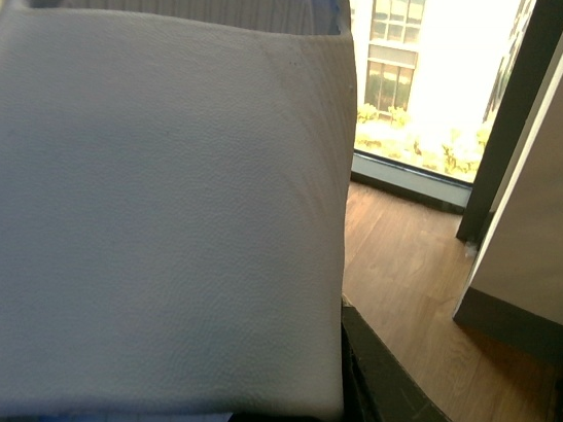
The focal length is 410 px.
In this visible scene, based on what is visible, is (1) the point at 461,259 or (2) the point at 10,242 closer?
(2) the point at 10,242

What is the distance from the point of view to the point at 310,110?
0.074 meters

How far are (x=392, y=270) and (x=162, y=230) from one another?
900 mm

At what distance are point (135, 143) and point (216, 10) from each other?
36mm

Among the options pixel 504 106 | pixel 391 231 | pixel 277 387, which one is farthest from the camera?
pixel 391 231

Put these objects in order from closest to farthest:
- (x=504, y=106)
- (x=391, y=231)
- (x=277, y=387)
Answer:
1. (x=277, y=387)
2. (x=504, y=106)
3. (x=391, y=231)

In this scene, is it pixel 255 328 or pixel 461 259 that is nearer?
pixel 255 328

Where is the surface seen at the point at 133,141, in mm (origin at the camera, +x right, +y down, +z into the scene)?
(-23, -11, 64)

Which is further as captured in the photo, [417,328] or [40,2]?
[417,328]

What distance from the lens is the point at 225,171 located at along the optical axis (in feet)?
0.209

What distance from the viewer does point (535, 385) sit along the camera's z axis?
70.0 cm

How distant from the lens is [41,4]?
0.075 metres

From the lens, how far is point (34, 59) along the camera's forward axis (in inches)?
2.72

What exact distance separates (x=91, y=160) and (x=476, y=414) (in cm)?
77.7

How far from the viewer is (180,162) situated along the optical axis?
63mm

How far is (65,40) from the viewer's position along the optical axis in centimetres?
7.0

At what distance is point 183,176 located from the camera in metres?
0.063

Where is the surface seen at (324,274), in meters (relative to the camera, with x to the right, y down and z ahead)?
(0.008, 0.011, 0.073)

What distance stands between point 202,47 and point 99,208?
0.103 ft

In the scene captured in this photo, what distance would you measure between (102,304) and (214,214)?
0.021 meters

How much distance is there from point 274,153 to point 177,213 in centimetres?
1.8

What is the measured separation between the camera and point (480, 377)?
712mm

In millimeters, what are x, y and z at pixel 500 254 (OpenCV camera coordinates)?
(360, 72, 672)
